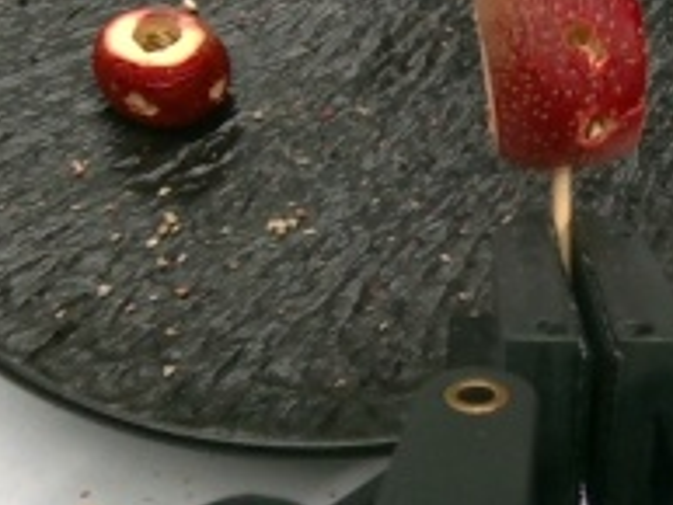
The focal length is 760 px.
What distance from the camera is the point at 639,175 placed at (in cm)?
16.6

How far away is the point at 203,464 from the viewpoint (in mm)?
151

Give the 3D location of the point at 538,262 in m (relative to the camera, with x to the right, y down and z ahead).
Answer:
(0.025, 0.001, 0.091)

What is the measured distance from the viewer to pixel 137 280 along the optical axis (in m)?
0.157

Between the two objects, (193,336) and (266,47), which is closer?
(193,336)

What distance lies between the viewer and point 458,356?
85mm

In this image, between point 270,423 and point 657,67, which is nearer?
point 270,423

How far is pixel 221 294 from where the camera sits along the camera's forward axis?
0.156 metres

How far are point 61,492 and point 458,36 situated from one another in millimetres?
143

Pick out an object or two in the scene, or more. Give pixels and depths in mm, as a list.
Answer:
- plate (319, 273): 160 mm

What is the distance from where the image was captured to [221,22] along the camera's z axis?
0.687 ft

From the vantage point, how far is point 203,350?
0.144 meters

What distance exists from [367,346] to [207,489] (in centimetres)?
4.0

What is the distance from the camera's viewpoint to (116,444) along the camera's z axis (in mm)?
154

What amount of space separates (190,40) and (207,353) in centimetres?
7.6

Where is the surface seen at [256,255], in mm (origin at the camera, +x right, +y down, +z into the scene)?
(-16, 1, 163)

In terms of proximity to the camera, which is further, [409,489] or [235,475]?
[235,475]

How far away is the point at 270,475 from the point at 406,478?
9.2cm
